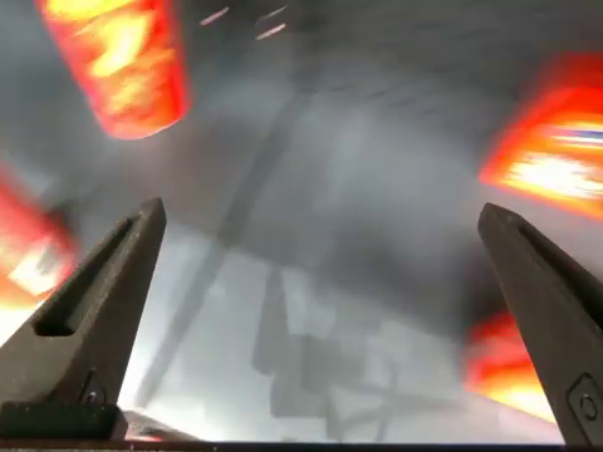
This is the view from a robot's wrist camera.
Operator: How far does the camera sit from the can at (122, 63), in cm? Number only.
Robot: 29.1
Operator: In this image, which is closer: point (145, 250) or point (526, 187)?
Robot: point (145, 250)
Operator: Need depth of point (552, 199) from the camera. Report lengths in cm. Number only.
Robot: 32.9
